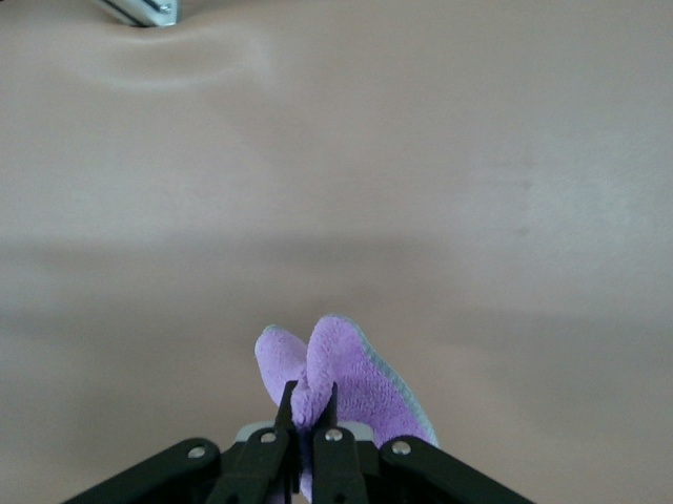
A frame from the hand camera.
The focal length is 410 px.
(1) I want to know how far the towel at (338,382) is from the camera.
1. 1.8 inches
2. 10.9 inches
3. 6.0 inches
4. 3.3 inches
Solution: 3.
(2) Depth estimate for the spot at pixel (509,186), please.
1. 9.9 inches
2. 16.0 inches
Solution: 2.
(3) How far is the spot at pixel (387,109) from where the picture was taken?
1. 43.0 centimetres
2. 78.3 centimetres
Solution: 1.
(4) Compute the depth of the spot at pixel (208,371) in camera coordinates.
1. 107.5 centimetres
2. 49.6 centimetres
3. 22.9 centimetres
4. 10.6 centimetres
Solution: 2.
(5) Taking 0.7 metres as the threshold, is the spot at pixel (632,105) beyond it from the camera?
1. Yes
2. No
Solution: 2.
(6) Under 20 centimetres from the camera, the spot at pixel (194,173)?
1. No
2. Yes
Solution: 1.
